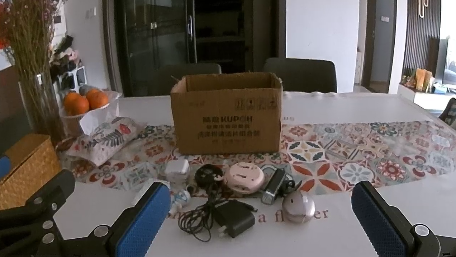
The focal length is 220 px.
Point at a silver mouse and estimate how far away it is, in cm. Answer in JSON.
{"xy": [298, 207], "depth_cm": 31.4}
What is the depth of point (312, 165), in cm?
45.6
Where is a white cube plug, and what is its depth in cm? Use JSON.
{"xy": [176, 169], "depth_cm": 39.5}
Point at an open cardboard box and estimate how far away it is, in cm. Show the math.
Pixel: (227, 117)
Opposite edges: (172, 115), (281, 112)
Size in the image = sqrt((281 - 172)^2 + (115 - 112)^2) = 109 px
True size: about 22.9 cm
Depth = focal length * true size / size in the image = 220 * 22.9 / 109 = 46.2 cm
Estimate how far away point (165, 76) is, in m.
0.940
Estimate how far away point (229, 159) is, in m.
0.477
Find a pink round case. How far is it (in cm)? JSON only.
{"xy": [243, 176], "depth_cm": 37.2}
